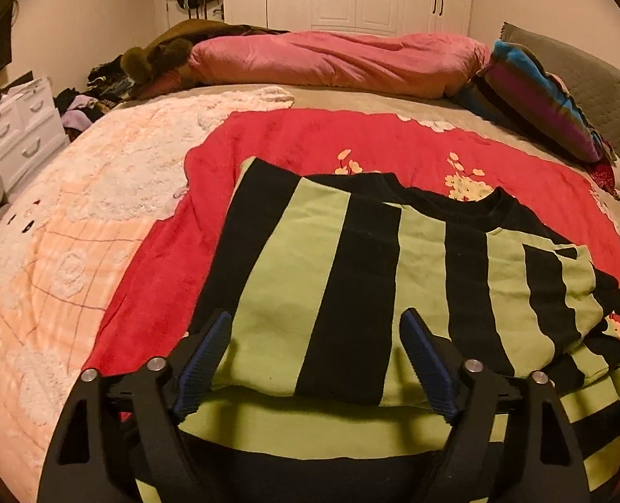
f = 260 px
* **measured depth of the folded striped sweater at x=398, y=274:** 6.4 inches
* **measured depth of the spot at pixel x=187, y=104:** 20.4 inches
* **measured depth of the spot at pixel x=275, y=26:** 64.7 inches
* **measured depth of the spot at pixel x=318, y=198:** 7.5 inches
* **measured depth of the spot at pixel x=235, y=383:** 4.4 inches
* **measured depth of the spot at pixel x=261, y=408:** 4.7 inches
